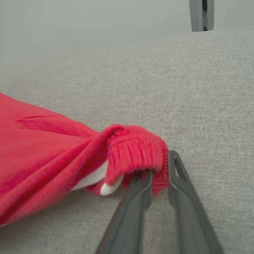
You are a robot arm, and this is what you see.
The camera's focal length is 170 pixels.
(1) What's the camera's distance to pixel (32, 42)?
Solution: 712 mm
(2) How far apart are pixel (222, 23) and pixel (32, 42) in real space, point to point?
Solution: 670 mm
(3) How much distance separates the camera from pixel (236, 157)?
Solution: 110 mm
